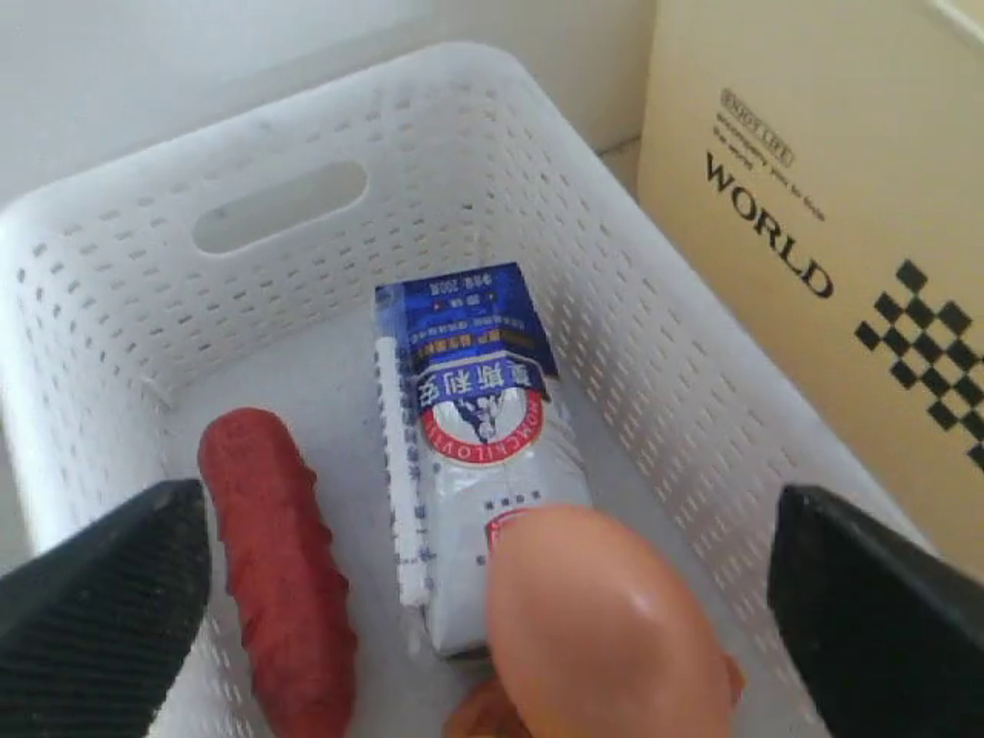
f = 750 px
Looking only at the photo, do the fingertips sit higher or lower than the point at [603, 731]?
higher
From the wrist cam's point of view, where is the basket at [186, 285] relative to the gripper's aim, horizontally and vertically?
9.1 cm to the left / 0.7 cm up
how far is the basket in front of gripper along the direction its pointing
11.5 cm
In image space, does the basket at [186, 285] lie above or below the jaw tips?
above
